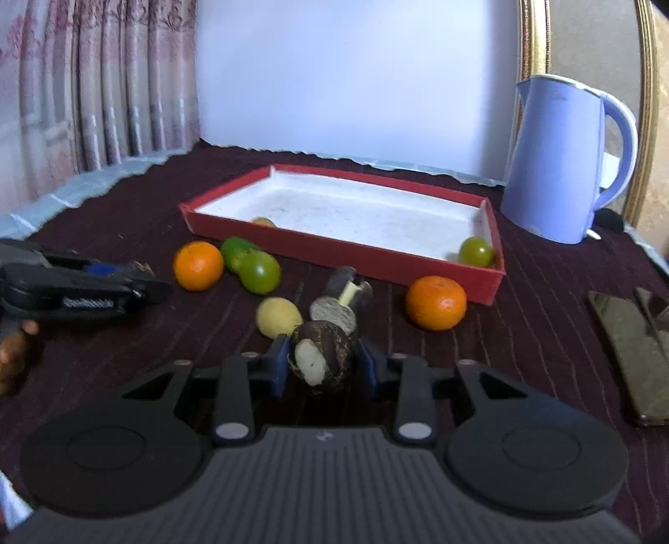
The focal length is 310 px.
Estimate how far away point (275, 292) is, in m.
0.24
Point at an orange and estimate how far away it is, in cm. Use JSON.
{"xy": [435, 301], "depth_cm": 19.9}
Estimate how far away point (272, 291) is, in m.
0.25
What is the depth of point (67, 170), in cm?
73.8
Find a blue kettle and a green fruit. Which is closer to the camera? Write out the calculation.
Blue kettle: pixel (554, 197), depth ≈ 33.3 cm
Green fruit: pixel (261, 270), depth ≈ 23.2 cm
Depths: 23.2 < 33.3
Answer: green fruit
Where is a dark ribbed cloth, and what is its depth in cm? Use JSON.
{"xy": [540, 331], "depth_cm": 19.9}
